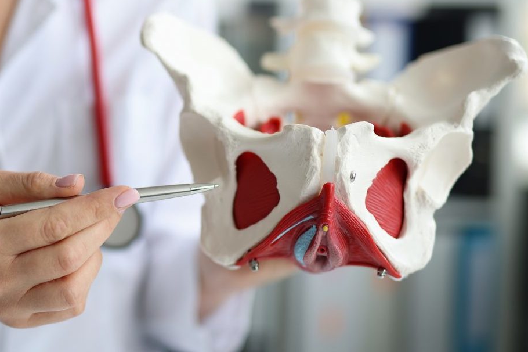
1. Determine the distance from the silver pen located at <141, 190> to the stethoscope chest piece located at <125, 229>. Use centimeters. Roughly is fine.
16 centimetres.
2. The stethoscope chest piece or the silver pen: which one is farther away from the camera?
The stethoscope chest piece.
